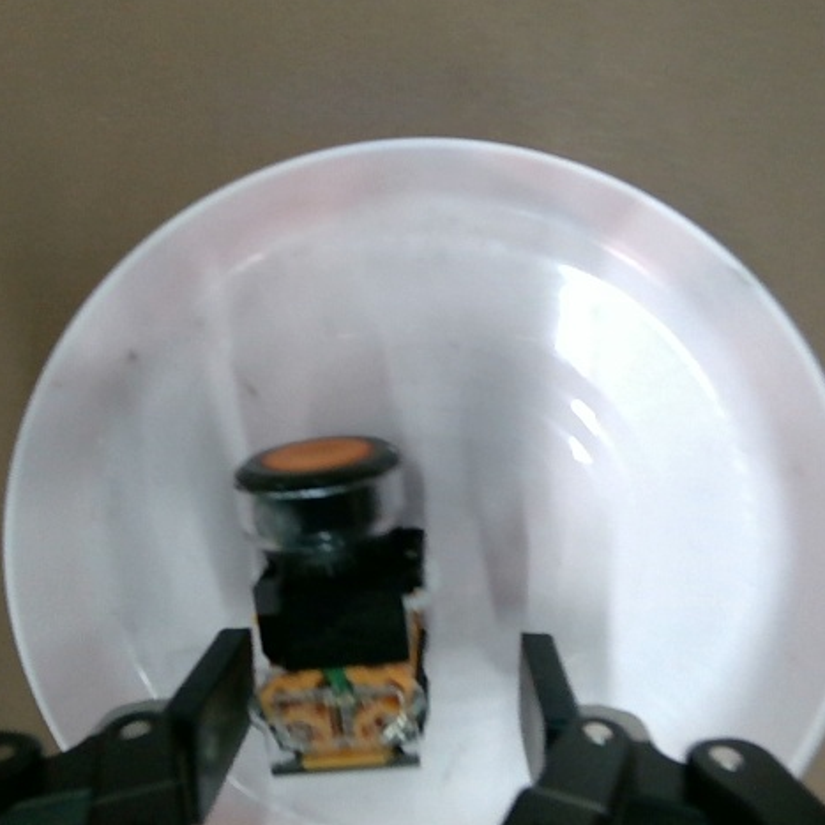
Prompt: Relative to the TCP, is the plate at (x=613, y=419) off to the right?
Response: yes

